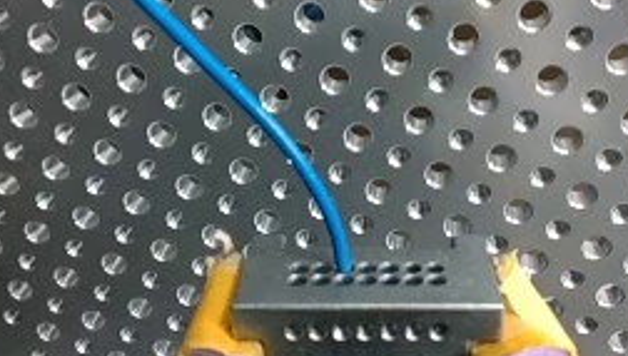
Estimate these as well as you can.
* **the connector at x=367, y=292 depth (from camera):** 123 mm.
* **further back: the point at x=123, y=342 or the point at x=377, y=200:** The point at x=123, y=342.
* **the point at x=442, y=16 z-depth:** 211 mm.
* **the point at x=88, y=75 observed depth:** 237 mm.
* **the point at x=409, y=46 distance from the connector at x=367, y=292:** 111 mm.
